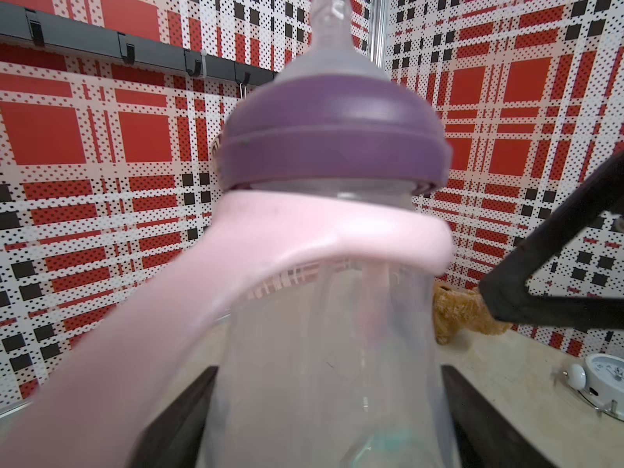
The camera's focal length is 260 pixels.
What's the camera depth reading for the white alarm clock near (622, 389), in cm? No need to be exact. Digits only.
35
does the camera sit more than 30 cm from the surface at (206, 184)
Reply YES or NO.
YES
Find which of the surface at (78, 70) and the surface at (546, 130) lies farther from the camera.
surface at (546, 130)
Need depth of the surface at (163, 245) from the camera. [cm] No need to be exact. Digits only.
51
